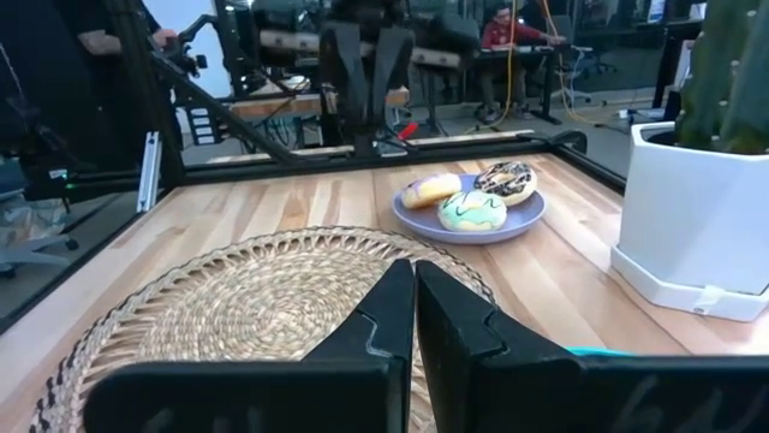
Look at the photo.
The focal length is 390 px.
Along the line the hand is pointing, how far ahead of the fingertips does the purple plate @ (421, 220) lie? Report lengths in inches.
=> About 14.7 inches along the axis.
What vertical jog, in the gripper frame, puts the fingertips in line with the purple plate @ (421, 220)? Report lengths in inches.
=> Go 4.9 inches down.
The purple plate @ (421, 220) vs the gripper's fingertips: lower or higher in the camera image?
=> In the camera image, the purple plate @ (421, 220) appears higher than the gripper's fingertips.
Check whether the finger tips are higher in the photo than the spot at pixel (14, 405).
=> Yes.
